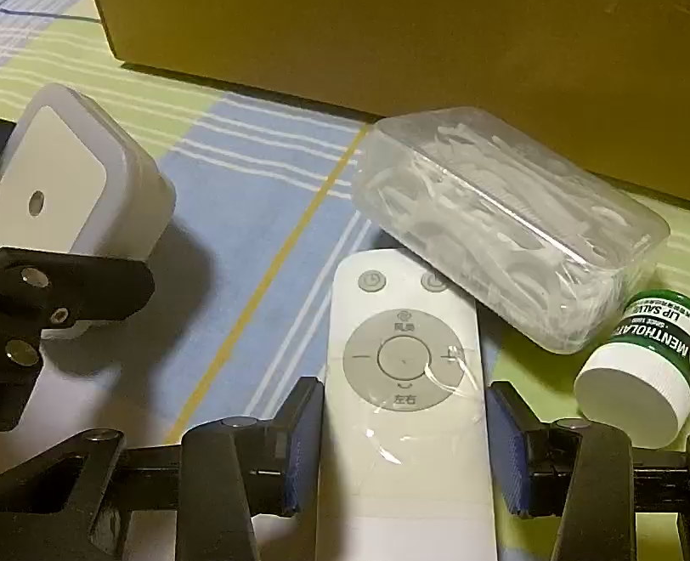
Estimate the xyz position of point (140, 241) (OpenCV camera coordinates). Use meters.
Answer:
(-0.058, -0.010, 0.173)

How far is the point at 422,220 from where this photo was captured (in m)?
0.177

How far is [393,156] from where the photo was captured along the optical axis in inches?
7.26

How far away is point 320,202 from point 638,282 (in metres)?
0.112

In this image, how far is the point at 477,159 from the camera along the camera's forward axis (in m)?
0.179

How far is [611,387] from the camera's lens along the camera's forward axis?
0.486 feet

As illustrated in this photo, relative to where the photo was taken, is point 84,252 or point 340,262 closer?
point 84,252

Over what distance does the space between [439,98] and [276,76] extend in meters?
0.070

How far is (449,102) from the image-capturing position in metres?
0.221

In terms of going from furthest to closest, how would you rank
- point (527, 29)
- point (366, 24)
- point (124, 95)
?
1. point (124, 95)
2. point (366, 24)
3. point (527, 29)

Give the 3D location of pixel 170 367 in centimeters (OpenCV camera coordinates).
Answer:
(-5.3, 2.6, 18.5)

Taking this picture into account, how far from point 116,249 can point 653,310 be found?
145 millimetres

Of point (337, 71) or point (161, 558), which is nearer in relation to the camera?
point (161, 558)

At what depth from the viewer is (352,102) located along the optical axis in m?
0.243

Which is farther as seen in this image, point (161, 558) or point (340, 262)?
point (340, 262)

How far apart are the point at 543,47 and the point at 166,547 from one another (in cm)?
18.2

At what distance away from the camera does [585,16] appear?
0.170 meters

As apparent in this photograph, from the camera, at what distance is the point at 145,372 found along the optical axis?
184mm

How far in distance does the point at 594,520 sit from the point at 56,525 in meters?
0.064

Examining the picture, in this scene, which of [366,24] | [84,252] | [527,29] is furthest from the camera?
[366,24]

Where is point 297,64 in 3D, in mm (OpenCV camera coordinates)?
(-19, -84, 238)

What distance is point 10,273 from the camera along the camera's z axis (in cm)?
12.7

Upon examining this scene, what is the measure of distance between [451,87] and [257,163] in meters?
0.078
